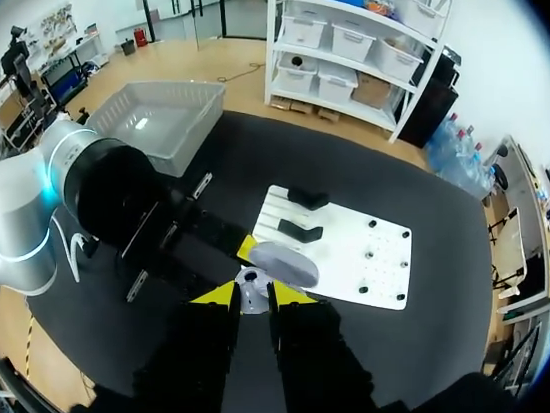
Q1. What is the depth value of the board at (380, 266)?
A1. 12.7 inches

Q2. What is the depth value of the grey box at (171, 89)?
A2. 17.4 inches

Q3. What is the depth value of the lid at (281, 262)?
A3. 5.0 inches

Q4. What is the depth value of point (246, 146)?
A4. 16.8 inches

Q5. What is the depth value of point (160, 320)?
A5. 10.1 inches

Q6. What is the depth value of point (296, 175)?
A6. 15.8 inches

